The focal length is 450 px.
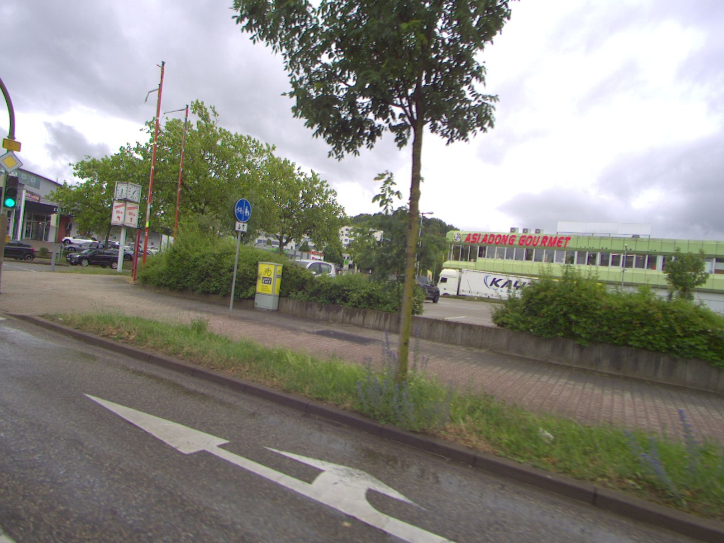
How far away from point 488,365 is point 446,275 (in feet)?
148

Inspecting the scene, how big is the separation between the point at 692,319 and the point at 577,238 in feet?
151

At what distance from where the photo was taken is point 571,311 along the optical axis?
10.0m

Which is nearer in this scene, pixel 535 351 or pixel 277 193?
pixel 535 351

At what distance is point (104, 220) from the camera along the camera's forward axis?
44471 millimetres

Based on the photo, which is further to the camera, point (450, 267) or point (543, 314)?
point (450, 267)

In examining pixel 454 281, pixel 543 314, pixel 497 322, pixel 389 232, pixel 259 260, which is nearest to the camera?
pixel 389 232

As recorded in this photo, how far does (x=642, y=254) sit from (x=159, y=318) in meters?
51.8

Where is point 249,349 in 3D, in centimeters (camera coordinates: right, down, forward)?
(-185, 122, 717)

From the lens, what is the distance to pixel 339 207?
4406 cm

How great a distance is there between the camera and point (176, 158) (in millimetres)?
27770

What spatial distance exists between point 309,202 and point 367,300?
30947 mm

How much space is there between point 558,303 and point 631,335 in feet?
4.90

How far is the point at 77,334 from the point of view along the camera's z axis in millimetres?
7708

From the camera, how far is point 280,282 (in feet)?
45.3

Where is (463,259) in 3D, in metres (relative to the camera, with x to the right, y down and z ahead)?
(12.89, -1.55, 57.95)

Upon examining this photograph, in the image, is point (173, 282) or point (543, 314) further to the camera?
point (173, 282)

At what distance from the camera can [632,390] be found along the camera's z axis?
26.9 ft

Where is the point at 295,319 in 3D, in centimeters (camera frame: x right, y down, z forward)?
(-190, 131, 1255)

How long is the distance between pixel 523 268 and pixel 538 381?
48552 millimetres

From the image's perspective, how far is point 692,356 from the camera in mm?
8982

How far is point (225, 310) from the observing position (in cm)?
1287

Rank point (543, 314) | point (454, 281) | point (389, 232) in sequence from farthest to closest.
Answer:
point (454, 281) → point (543, 314) → point (389, 232)
